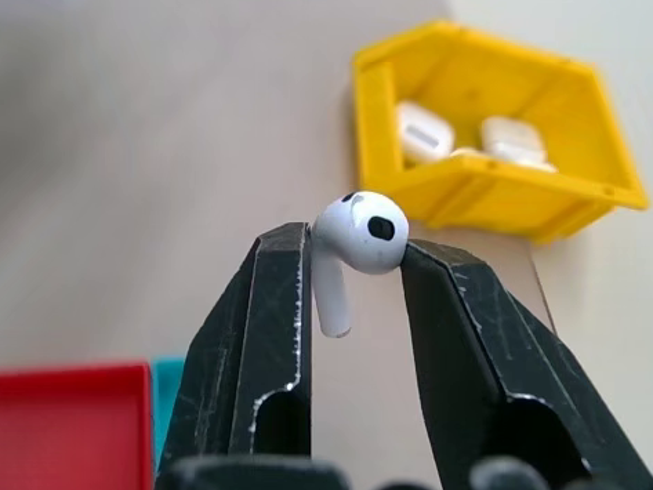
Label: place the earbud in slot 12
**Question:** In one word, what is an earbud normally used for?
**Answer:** Listening

**Question:** Please tell me the depth of the spot at pixel column 424, row 269 as seen from the camera. I need it in millimeters. Number only.
**Answer:** 84

**Question:** Depth of the earbud at column 359, row 239 from the viewer in millimeters? Number only.
**Answer:** 97

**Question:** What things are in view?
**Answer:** A white earbud held in black gripper jaws, a yellow bin with white items in it, a red tray and part of a teal object.

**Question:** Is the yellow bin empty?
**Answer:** No, it has items inside

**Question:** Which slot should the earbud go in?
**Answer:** Slot 12

**Question:** Okay, how far behind the spot at pixel column 158, row 417 does the spot at pixel column 499, row 79 sit in millimeters? Number only.
**Answer:** 146

**Question:** Camera distance of the spot at pixel column 412, row 160 in millimeters? Number only.
**Answer:** 364

